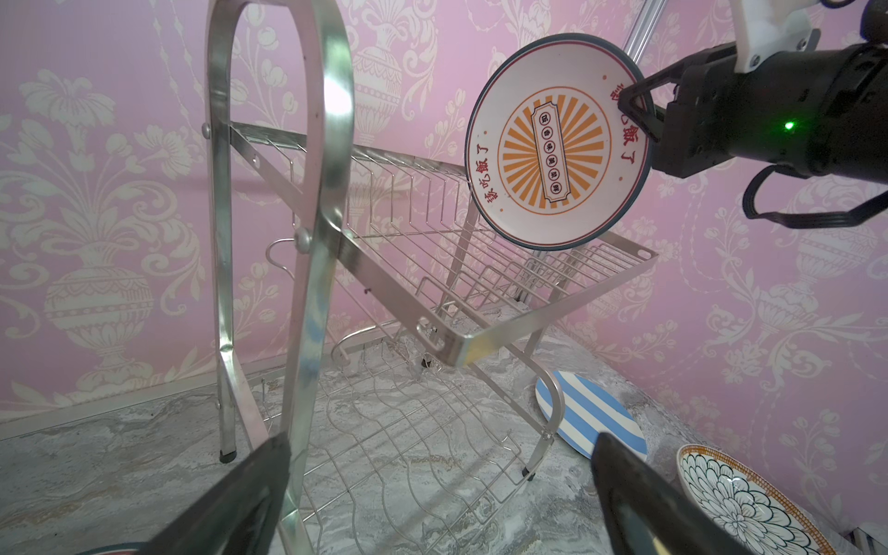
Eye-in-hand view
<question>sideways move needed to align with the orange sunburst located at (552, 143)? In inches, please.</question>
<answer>right by 4.8 inches</answer>
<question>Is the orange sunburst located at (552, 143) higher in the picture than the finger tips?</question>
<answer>yes</answer>
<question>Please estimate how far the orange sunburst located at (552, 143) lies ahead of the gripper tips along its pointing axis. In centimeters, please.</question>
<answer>30.2 centimeters</answer>
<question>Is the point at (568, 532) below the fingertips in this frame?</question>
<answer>yes</answer>
